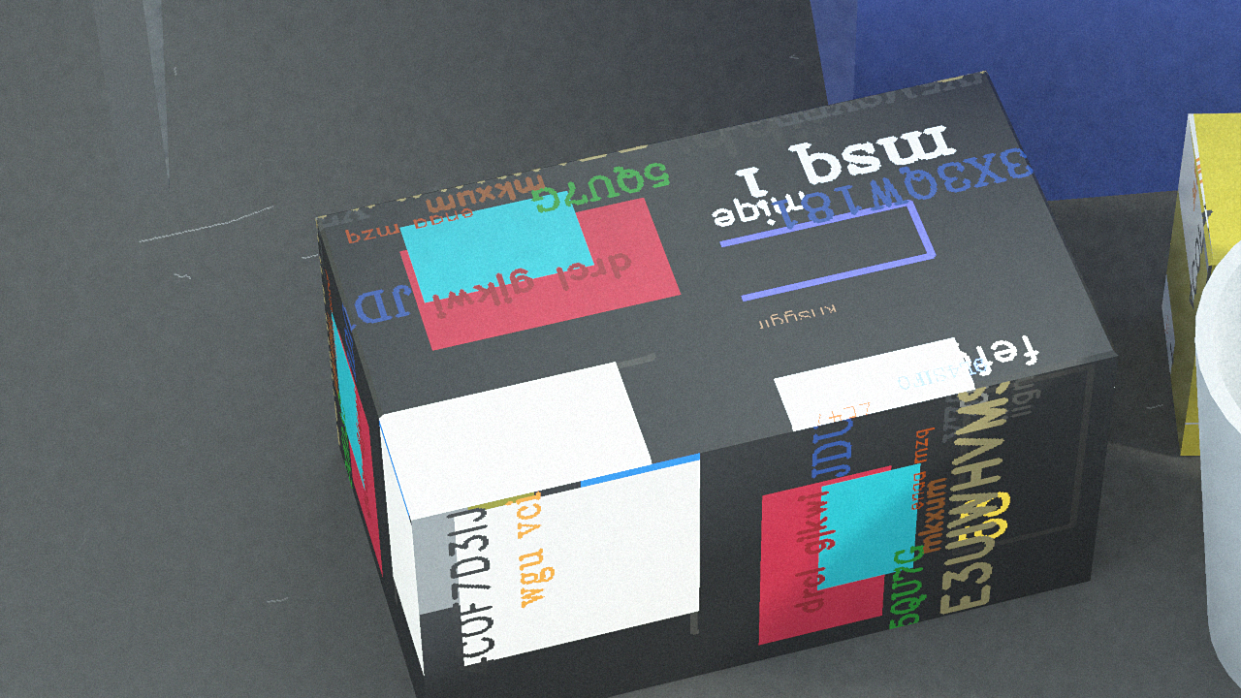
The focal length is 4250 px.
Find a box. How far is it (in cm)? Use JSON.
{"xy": [717, 396], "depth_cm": 73.0}
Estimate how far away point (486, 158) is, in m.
0.86
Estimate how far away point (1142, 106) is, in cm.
82.8
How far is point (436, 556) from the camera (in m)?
0.72
